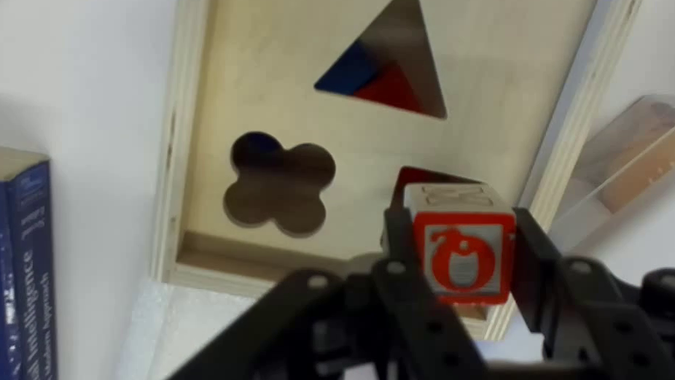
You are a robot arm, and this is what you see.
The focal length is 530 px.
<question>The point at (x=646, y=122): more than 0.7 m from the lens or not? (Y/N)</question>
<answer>N.</answer>
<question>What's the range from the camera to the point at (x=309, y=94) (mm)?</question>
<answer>187 mm.</answer>
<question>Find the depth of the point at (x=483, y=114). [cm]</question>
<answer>Around 18.9 cm.</answer>
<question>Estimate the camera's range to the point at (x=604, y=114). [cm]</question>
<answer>About 31.5 cm from the camera.</answer>
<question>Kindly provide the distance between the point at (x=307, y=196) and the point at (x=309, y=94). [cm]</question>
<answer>approx 4.1 cm</answer>
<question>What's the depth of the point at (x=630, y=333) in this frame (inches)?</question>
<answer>I'd estimate 3.7 in.</answer>
